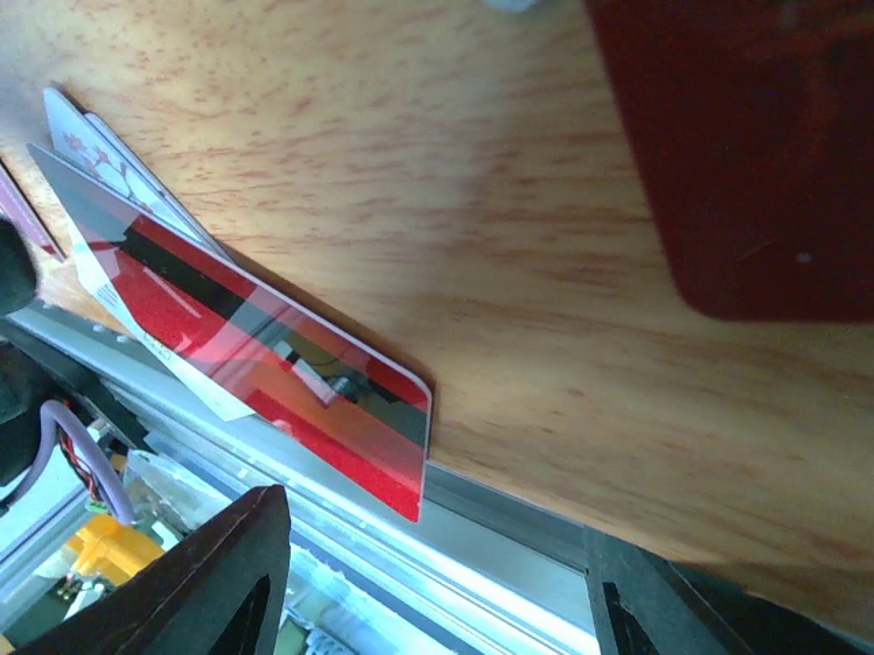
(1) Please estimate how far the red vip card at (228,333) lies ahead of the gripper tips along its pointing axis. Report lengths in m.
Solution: 0.017 m
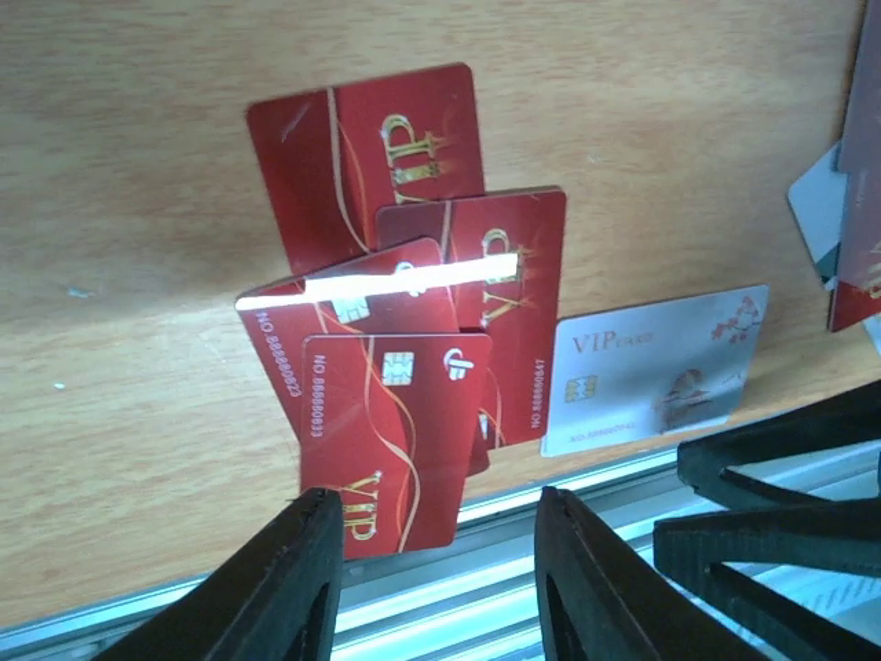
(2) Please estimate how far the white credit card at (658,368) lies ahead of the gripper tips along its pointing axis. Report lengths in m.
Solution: 0.095 m
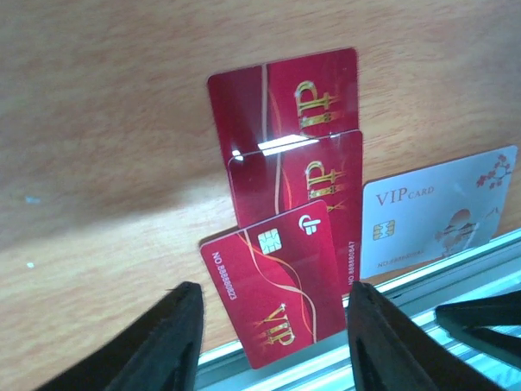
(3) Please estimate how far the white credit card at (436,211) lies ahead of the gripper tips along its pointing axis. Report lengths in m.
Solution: 0.071 m
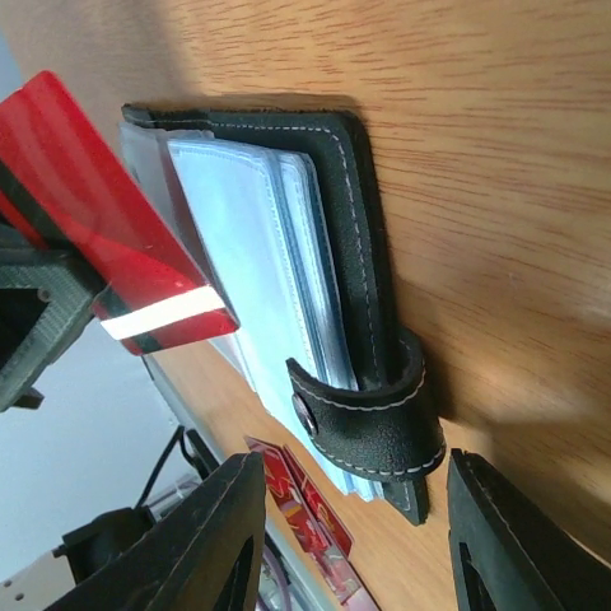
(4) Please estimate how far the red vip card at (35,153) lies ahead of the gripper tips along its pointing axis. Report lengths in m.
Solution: 0.068 m
